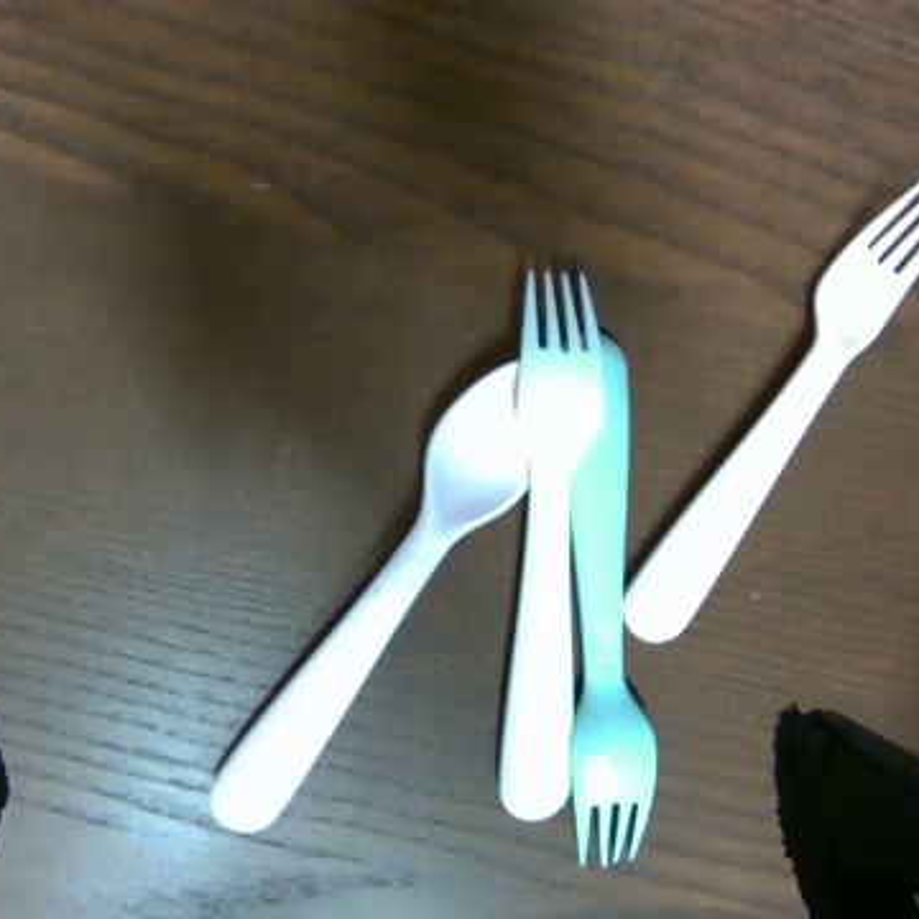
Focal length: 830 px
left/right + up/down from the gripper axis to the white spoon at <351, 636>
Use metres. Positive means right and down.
(-0.007, 0.078)

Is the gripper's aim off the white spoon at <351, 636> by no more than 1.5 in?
nope

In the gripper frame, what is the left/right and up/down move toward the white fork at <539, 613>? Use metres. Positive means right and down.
(0.048, 0.076)

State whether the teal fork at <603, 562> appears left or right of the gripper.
right

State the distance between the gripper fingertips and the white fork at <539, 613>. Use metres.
0.158

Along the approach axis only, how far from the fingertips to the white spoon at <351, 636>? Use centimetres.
12.1

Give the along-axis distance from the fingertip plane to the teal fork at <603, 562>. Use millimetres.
137

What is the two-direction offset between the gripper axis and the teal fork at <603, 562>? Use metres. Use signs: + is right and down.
(0.067, 0.063)

